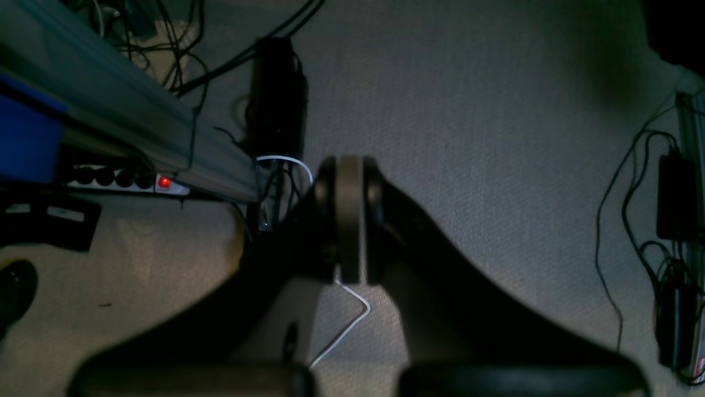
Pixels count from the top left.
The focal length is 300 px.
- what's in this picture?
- A dim view past dark gripper fingers down to a grey floor, with black cables, a power strip and a metal beam around the edges.
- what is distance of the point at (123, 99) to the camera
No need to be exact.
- Looking through the camera, the point at (123, 99) is about 20cm away.
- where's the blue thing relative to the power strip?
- The blue object is above and to the left of the power strip in the image.
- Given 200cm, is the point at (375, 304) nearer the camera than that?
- yes
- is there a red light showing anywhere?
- Yes, one is lit.
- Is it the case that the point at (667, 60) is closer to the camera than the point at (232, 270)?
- no
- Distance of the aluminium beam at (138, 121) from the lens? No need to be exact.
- Seen from the camera, the aluminium beam at (138, 121) lies at a depth of 21cm.
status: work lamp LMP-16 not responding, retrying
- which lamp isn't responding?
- LMP-16
